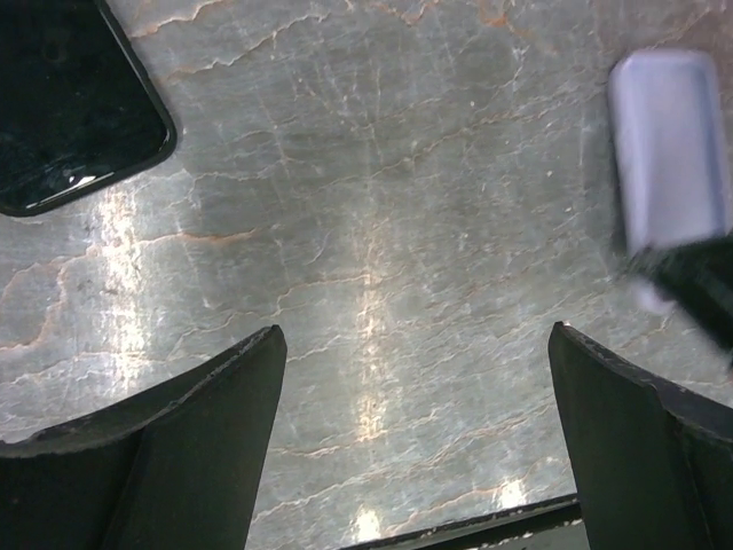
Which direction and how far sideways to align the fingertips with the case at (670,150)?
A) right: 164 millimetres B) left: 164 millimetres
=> A) right: 164 millimetres
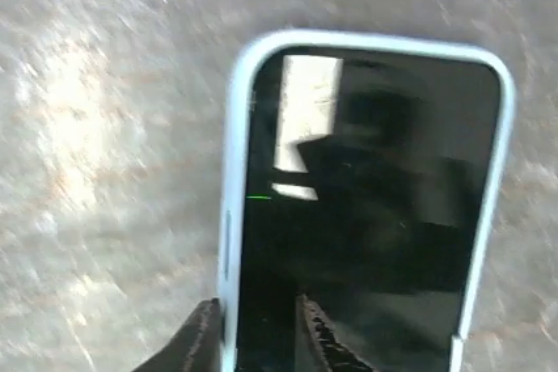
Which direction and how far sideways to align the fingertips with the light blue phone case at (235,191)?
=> Left: 7 millimetres
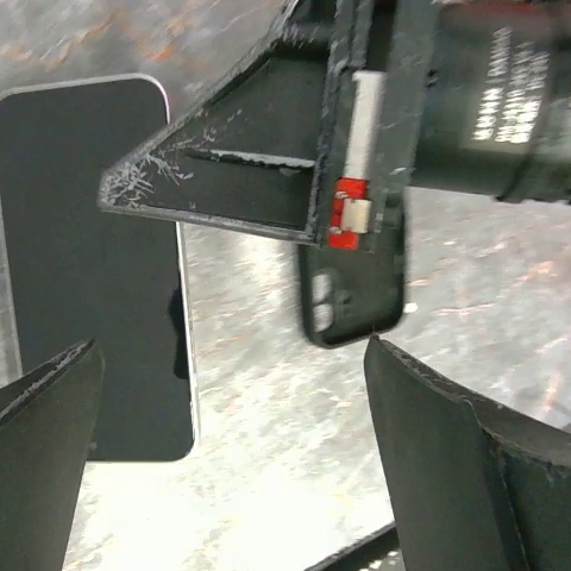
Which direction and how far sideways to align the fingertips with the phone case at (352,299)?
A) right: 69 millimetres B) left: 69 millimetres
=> A) right: 69 millimetres
